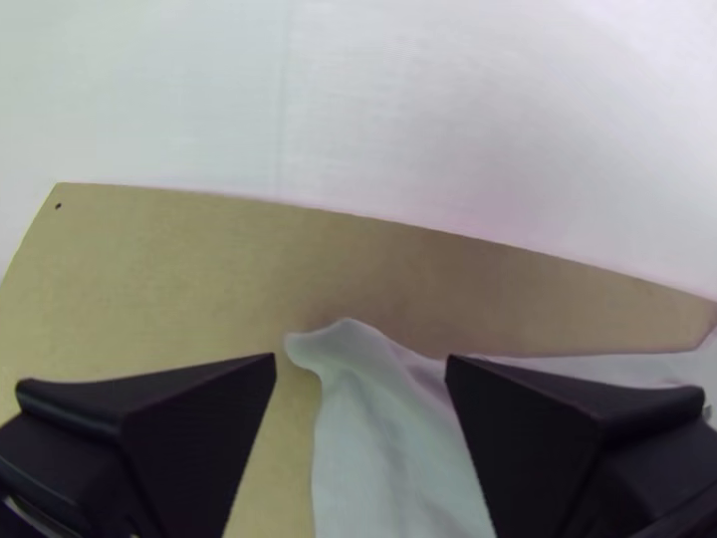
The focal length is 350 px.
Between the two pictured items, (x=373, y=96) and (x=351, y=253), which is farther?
(x=351, y=253)

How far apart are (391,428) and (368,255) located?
4.47 inches

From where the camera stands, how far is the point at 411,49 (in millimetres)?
158

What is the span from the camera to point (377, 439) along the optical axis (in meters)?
0.17

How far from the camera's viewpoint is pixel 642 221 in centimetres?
25.1

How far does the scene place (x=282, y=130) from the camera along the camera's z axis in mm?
204

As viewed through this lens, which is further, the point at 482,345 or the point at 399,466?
the point at 482,345

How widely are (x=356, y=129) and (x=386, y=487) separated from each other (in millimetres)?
210

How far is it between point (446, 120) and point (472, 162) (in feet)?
0.13

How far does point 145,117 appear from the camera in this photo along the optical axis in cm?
18.6

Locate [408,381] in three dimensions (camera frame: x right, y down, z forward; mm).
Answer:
(28, 62, 184)

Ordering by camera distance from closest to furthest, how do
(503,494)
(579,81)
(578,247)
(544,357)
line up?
(503,494) < (579,81) < (544,357) < (578,247)

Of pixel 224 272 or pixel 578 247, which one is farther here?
pixel 578 247

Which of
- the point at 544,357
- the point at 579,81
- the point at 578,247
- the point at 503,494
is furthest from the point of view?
the point at 578,247

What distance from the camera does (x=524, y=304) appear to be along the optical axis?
0.23m

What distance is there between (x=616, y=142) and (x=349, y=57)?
19.9cm

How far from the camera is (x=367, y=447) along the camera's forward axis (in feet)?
0.54

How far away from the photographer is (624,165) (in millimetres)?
204

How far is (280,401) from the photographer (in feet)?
0.56

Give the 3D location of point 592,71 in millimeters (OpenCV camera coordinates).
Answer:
(144, -123, 150)

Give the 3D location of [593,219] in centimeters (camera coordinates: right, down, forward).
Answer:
(21.0, -4.5, 25.6)

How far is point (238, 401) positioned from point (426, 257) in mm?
184

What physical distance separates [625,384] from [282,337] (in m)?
0.28
